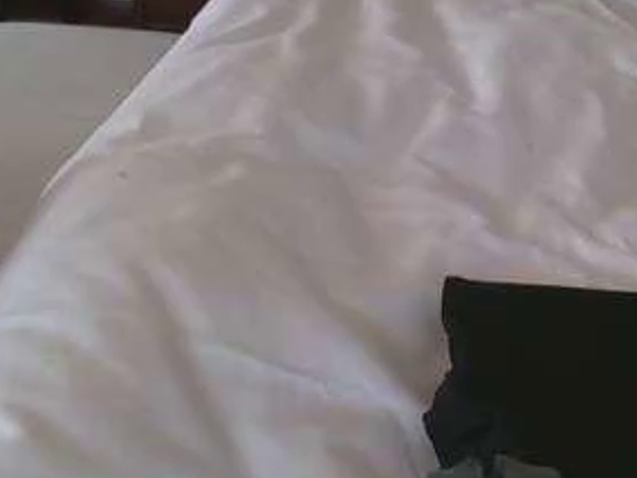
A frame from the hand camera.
- For point 310,84 and point 411,333, how much farther from the camera is the first?
A. 28.4 cm B. 47.1 cm
- A
- how far away is point 160,221 from the camera in this shot
A. 38.9 cm B. 22.3 cm
- A
- Depth to point 245,467, please.
A. 28.2 cm B. 61.9 cm
- A
- Point 25,117 — depth?
A. 113.9 cm B. 62.2 cm
- A
